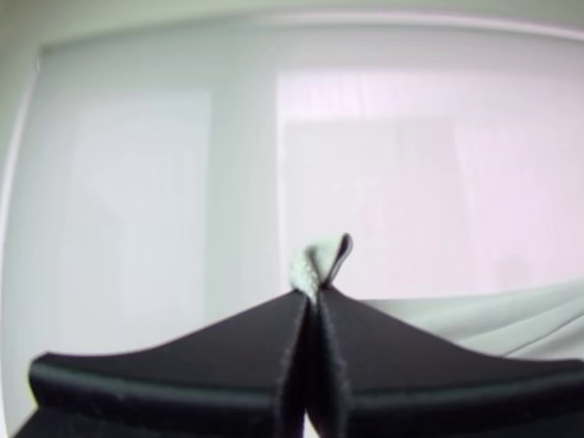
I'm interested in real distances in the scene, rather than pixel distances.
Measured point to point, the spot at <366, 243> and the spot at <44, 10> are 103 centimeters apart.
Measured point to point, the spot at <265, 182> and the spot at <12, 407> are 73 centimeters apart.
Measured point to point, the spot at <540, 198> and the spot at <162, 369> are 79 centimeters apart.
Measured from the camera, the spot at <366, 243> sits behind the spot at <162, 369> by 63 centimeters.
